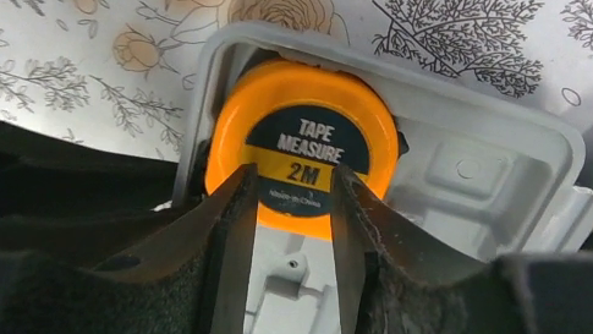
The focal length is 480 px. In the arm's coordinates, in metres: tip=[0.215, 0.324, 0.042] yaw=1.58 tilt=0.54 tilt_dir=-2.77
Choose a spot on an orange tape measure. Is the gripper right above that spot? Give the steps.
Orange tape measure: at (301, 147)
Where the gripper would land: (293, 174)
Offset right in the picture: about 0.002 m
Offset up in the picture: about 0.009 m
Picture right, in the arm's axes = (cos(yaw), sin(yaw)) = (cos(1.58), sin(1.58)) = (-0.009, 1.000)
Picture up, in the arm's axes = (-sin(yaw), cos(yaw)) = (-1.000, -0.009)
Move = offset right * picture right + offset up * picture up = 0.002 * (-0.009, 1.000) + 0.009 * (-1.000, -0.009) = (-0.009, 0.002) m
New position = tip + move = (0.215, 0.324) + (-0.009, 0.002) = (0.206, 0.326) m
Distance to move = sqrt((-0.009)^2 + 0.002^2) = 0.009 m
Lined up (within 0.02 m)? 0.009 < 0.02, so yes
